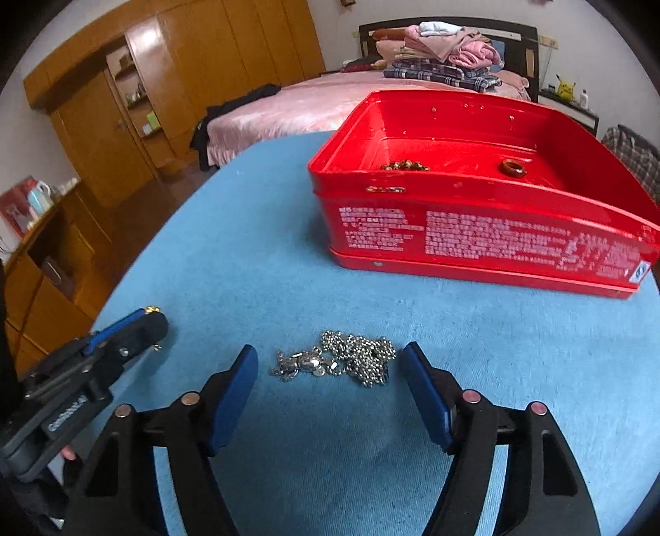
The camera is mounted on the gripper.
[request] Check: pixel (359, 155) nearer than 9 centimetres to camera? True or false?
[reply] false
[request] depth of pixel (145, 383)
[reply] Pixel (145, 383) sits about 0.135 metres away.
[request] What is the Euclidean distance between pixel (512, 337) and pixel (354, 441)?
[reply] Best guess: 0.094 metres.
